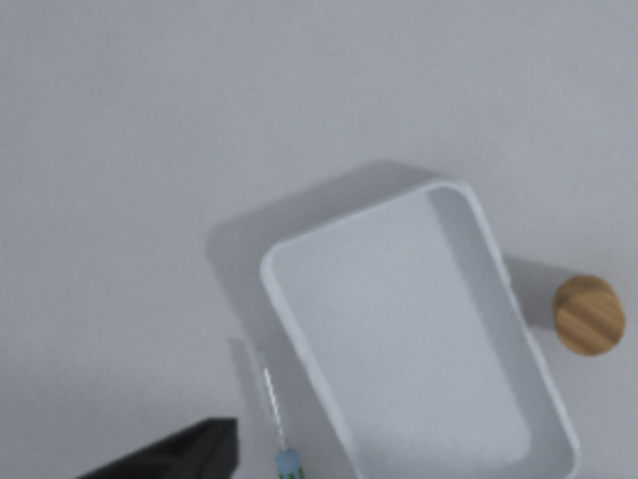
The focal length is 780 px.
line length the cylinder at (587, 315) to the tray at (423, 357)	9 cm
line length point (587, 455) to point (128, 82)	29 cm
line length point (15, 241) to point (339, 106)	17 cm
line length point (96, 18) to point (580, 327)	26 cm
lens-to-tray at (423, 357) distance	39 cm
camera range to point (339, 106)	36 cm
the cylinder at (587, 315) depth estimate	34 cm
